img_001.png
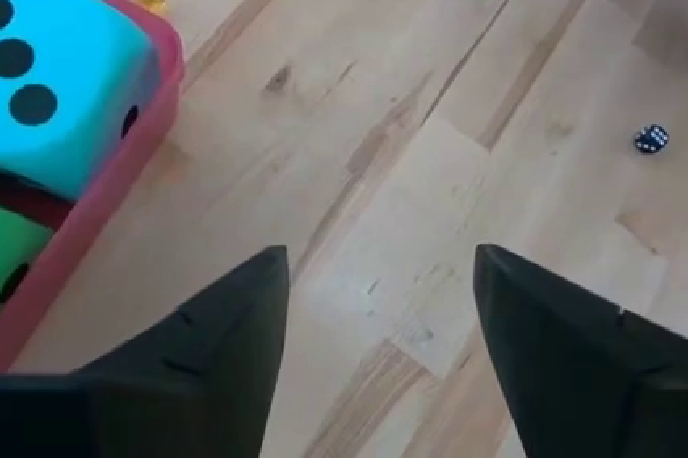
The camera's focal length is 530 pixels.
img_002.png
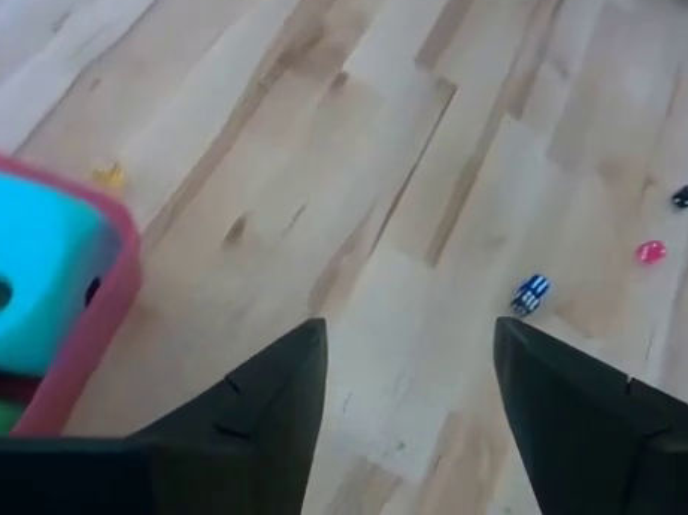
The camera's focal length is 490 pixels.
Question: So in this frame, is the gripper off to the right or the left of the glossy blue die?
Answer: right

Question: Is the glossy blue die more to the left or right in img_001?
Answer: left

